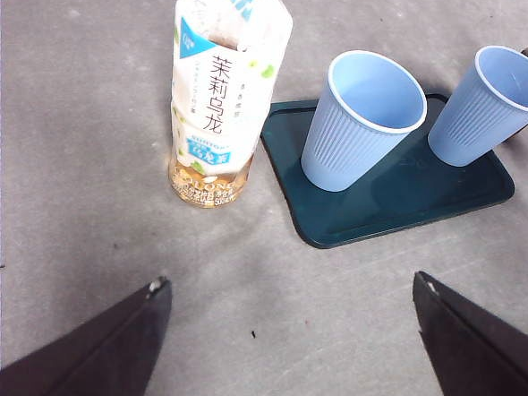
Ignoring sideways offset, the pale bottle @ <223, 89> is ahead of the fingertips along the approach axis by 133 mm.
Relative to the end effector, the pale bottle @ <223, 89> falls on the left.
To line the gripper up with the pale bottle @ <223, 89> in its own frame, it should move 41 mm to the left and 43 mm up.
